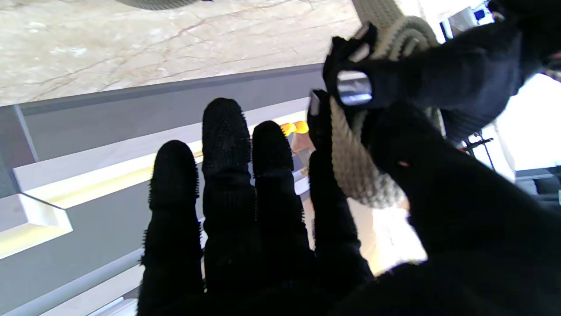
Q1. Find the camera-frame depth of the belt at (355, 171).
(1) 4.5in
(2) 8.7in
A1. (1) 4.5in

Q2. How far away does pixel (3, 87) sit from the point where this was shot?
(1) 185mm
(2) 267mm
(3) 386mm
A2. (2) 267mm

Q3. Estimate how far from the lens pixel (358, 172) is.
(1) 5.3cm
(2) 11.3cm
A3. (2) 11.3cm

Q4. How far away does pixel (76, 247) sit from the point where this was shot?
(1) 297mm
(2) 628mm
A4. (1) 297mm

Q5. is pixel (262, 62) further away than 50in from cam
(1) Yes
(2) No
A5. (2) No

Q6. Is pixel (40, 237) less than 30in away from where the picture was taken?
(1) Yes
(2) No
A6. (1) Yes

